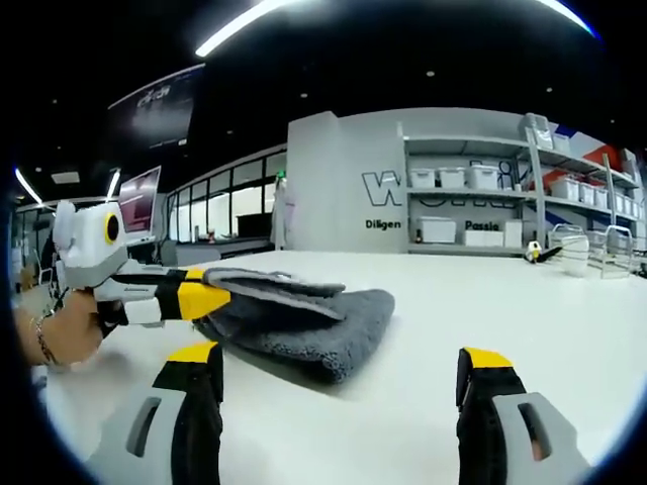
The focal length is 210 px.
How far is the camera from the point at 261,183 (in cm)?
405.6

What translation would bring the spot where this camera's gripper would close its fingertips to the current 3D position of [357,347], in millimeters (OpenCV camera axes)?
(8, 30, 51)

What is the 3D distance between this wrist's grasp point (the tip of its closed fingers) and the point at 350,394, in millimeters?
63

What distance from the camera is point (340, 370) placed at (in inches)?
5.92

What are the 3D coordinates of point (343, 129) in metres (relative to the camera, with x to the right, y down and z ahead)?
(0.099, -1.744, 2.723)

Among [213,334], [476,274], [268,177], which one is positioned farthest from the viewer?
[268,177]

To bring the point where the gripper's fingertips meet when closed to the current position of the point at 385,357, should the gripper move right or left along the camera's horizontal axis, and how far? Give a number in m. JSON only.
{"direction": "right", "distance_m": 0.040}

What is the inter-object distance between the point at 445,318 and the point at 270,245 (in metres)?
2.879

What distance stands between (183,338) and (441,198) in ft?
8.853

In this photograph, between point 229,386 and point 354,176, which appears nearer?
point 229,386

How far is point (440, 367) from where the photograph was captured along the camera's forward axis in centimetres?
16.8

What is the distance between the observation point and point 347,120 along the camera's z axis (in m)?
2.691

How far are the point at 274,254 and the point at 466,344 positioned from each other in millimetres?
1027

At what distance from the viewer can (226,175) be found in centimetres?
446.0

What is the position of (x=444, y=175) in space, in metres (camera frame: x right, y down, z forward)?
(1.099, -0.778, 1.893)

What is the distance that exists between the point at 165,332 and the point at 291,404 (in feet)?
0.713

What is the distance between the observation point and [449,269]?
604 mm

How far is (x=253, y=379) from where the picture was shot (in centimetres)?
15.9

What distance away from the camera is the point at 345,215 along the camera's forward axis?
9.288ft

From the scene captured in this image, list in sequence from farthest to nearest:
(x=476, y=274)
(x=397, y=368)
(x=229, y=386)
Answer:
1. (x=476, y=274)
2. (x=397, y=368)
3. (x=229, y=386)

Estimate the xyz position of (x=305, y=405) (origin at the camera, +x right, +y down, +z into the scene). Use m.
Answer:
(-0.023, 0.117, 0.132)

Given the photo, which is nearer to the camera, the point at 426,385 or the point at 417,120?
the point at 426,385

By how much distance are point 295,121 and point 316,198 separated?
4.316 feet

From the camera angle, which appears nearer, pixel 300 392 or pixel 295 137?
pixel 300 392

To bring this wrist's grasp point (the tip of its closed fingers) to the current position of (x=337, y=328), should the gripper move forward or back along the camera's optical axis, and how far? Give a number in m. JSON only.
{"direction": "forward", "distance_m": 0.076}

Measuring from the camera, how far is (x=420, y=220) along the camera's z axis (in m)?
2.183

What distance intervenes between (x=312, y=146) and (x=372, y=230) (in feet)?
4.832
